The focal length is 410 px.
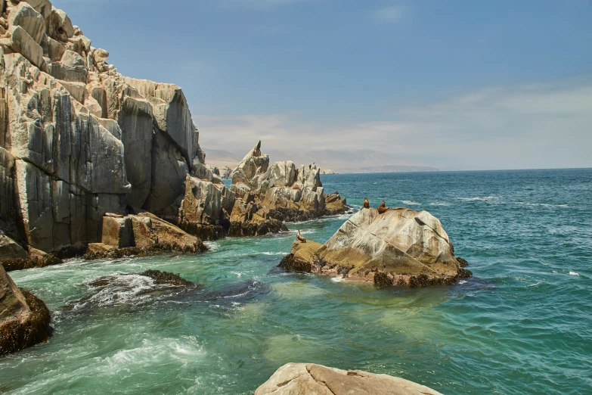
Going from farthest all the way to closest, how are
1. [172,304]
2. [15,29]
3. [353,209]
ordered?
[353,209]
[15,29]
[172,304]

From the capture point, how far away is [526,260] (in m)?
24.6

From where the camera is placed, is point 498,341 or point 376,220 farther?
point 376,220

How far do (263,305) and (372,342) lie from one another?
17.7 feet

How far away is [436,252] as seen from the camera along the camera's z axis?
2064cm

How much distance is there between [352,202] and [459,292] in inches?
2223

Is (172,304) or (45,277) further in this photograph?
(45,277)

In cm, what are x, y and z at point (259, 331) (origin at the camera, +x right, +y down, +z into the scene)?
(-125, 459, 1425)

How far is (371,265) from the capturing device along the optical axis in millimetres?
20562

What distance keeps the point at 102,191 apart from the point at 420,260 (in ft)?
64.7

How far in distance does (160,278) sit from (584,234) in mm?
31843

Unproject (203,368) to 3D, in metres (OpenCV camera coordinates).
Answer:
(-2.60, 4.80, 11.59)

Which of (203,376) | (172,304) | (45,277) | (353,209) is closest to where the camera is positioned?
(203,376)

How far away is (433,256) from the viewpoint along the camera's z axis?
20.6m

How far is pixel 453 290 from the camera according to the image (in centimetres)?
1870

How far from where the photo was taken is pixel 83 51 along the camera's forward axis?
32781mm

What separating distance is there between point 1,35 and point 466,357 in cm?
3042

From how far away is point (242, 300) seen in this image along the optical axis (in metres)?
17.7

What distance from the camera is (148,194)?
33.2m

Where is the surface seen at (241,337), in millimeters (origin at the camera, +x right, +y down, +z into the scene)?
(-1798, 4606, 13672)

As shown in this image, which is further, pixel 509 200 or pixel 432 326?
pixel 509 200

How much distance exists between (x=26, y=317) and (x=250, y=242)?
2119cm

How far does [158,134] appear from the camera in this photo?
33.8 m
